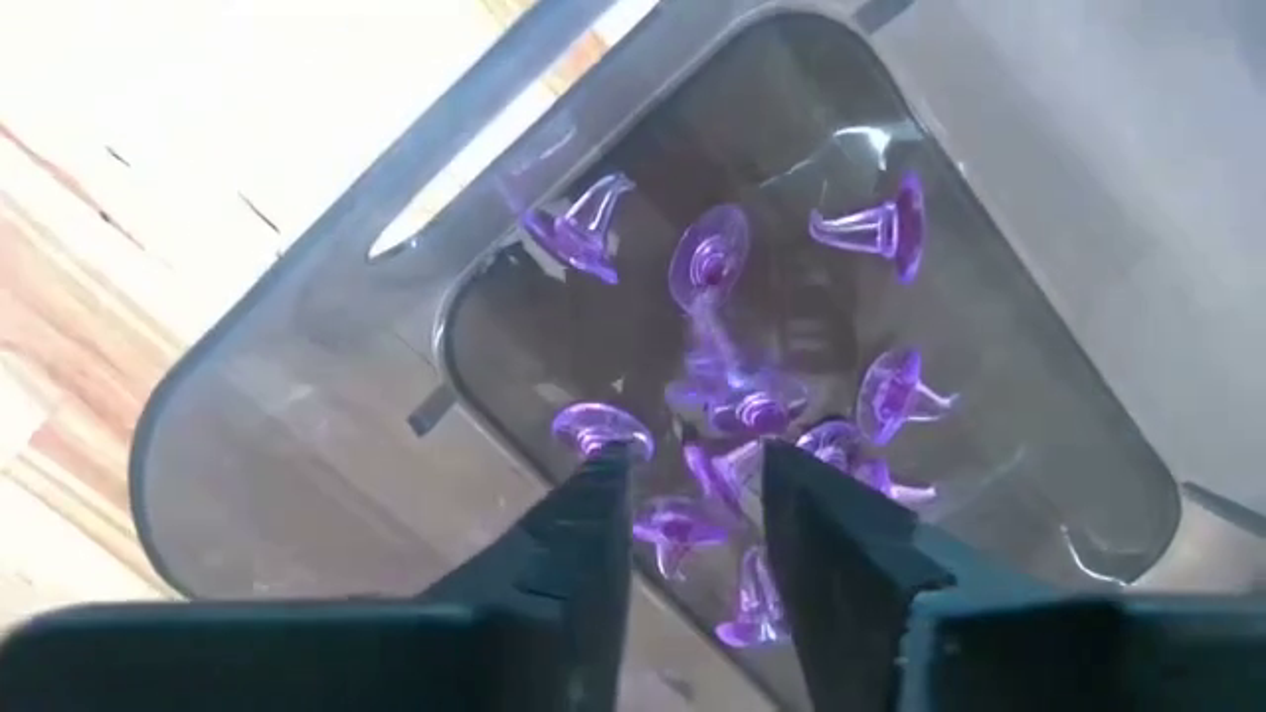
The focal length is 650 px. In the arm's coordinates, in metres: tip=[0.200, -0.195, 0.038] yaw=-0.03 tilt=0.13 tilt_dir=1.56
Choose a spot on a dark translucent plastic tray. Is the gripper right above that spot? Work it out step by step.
Dark translucent plastic tray: at (657, 422)
Spot straight below the gripper: (689, 386)
Gap right in the image ~ -0.008 m
Gap up in the image ~ -0.009 m
Image right, in the arm's axes = (cos(yaw), sin(yaw)) = (cos(-0.03), sin(-0.03)) = (1.000, -0.030)
Image up, in the arm's axes = (-sin(yaw), cos(yaw)) = (0.030, 1.000)
Move = gap right * image right + gap up * image up = -0.008 * (1.000, -0.030) + (-0.009) * (0.030, 1.000) = (-0.008, -0.009) m
Goal = tip + move = (0.200, -0.195) + (-0.008, -0.009) = (0.192, -0.204) m
Distance to move = sqrt((-0.008)**2 + (-0.009)**2) = 0.012 m
Lined up (within 0.02 m)? 0.012 < 0.02, so yes
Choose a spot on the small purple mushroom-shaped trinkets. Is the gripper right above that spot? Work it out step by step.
Small purple mushroom-shaped trinkets: at (752, 414)
Spot straight below the gripper: (689, 386)
Gap right in the image ~ 0.015 m
Gap up in the image ~ -0.008 m
Image right, in the arm's axes = (cos(yaw), sin(yaw)) = (cos(-0.03), sin(-0.03)) = (1.000, -0.030)
Image up, in the arm's axes = (-sin(yaw), cos(yaw)) = (0.030, 1.000)
Move = gap right * image right + gap up * image up = 0.015 * (1.000, -0.030) + (-0.008) * (0.030, 1.000) = (0.015, -0.008) m
Goal = tip + move = (0.200, -0.195) + (0.015, -0.008) = (0.215, -0.203) m
Distance to move = sqrt(0.015**2 + (-0.008)**2) = 0.017 m
Lined up (within 0.02 m)? 0.017 < 0.02, so yes
